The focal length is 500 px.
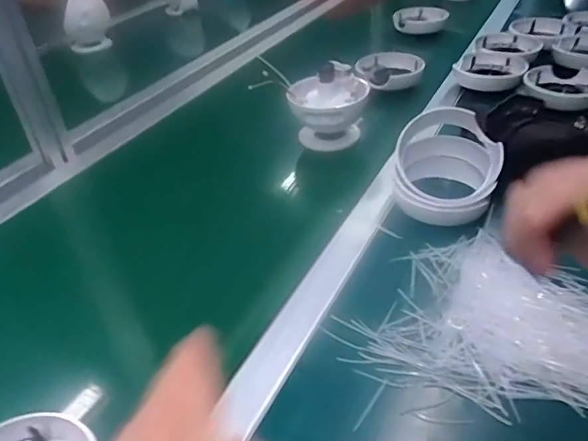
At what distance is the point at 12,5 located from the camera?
0.651 m

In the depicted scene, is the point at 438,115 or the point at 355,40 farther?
the point at 355,40

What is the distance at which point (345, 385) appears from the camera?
0.423 m

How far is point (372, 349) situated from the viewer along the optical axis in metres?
0.450

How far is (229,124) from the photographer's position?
0.788 m

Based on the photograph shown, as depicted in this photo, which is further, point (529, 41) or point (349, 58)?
point (349, 58)

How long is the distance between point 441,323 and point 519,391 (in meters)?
0.087

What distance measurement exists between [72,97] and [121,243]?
558 mm

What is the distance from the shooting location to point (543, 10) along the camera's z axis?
114.9 cm

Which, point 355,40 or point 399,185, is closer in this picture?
point 399,185

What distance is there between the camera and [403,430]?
0.389 metres

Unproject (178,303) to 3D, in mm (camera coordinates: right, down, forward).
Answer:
(-214, 155, 935)

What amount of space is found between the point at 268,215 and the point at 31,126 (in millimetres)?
400

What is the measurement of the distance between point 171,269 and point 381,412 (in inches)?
23.36

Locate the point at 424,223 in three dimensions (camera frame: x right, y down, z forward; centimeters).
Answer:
(15.2, 0.3, 58.5)

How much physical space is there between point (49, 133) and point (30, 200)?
0.109 m

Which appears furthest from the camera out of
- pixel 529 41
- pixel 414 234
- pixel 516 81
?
pixel 529 41

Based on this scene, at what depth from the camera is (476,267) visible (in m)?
0.514

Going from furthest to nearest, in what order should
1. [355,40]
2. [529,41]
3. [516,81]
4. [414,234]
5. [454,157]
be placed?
[355,40]
[529,41]
[516,81]
[454,157]
[414,234]

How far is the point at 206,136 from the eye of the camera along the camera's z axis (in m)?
0.803

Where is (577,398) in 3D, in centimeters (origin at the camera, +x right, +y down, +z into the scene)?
(22.3, 14.0, 39.7)

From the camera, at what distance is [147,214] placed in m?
0.865

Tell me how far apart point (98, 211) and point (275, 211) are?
29.9cm
